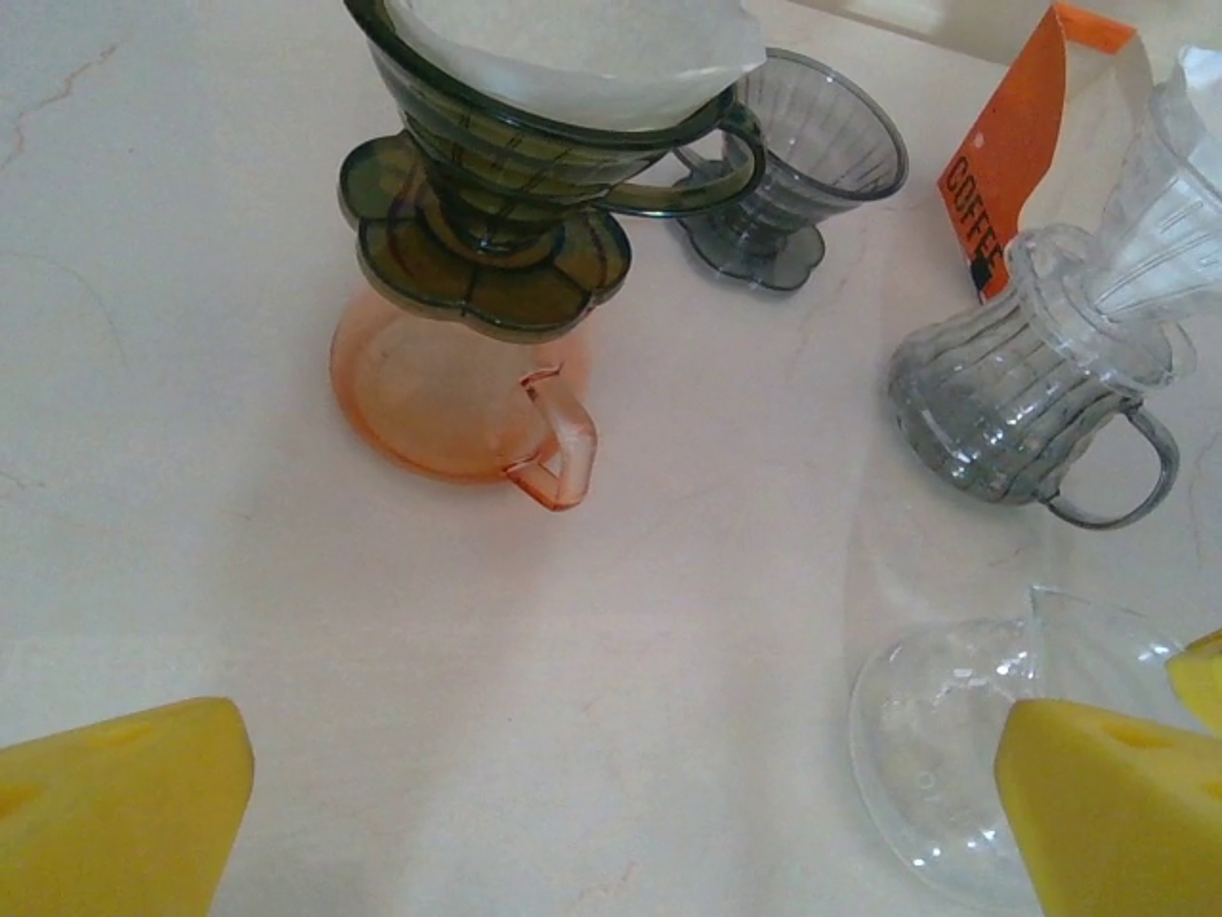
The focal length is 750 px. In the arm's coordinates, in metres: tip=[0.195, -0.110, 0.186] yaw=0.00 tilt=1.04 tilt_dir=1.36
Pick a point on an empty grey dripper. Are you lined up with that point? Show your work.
Empty grey dripper: at (802, 144)
Where the gripper would land if lowered vertically: (433, 847)
Error right in the image ≈ 0.149 m
Error up in the image ≈ 0.340 m
Image right, in the arm's axes = (cos(yaw), sin(yaw)) = (cos(0.00), sin(0.00)) = (1.000, 0.000)
Image up, in the arm's axes = (-sin(yaw), cos(yaw)) = (0.000, 1.000)
Move = error right * image right + error up * image up = 0.149 * (1.000, 0.000) + 0.340 * (0.000, 1.000) = (0.149, 0.340) m
Goal = tip + move = (0.195, -0.110) + (0.149, 0.340) = (0.344, 0.230) m
Length of the move = sqrt(0.149^2 + 0.340^2) = 0.371 m
Lined up (within 0.02 m)? 0.371 >= 0.02, so no
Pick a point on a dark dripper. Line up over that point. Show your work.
Dark dripper: at (506, 182)
Where the gripper would land if lowered vertically: (433, 847)
Error right in the image ≈ -0.017 m, after correcting for the viewing angle (in raw pixels, the point is right of the landing spot)
Error up in the image ≈ 0.144 m
Image right, in the arm's axes = (cos(yaw), sin(yaw)) = (cos(0.00), sin(0.00)) = (1.000, 0.000)
Image up, in the arm's axes = (-sin(yaw), cos(yaw)) = (0.000, 1.000)
Move = error right * image right + error up * image up = -0.017 * (1.000, 0.000) + 0.144 * (0.000, 1.000) = (-0.017, 0.144) m
Goal = tip + move = (0.195, -0.110) + (-0.017, 0.144) = (0.178, 0.034) m
Length of the move = sqrt((-0.017)^2 + 0.144^2) = 0.145 m
Already lined up (within 0.02 m)? 0.145 >= 0.02, so no
